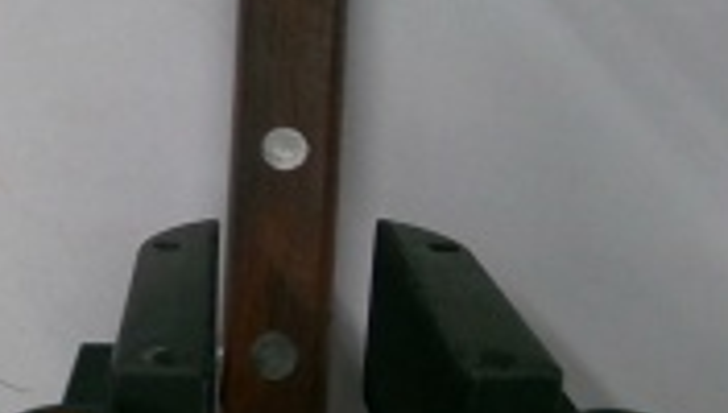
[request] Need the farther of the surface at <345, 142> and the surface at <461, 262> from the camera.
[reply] surface at <345, 142>
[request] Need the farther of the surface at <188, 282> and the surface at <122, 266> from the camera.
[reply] surface at <122, 266>
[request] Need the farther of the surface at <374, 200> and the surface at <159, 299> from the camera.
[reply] surface at <374, 200>
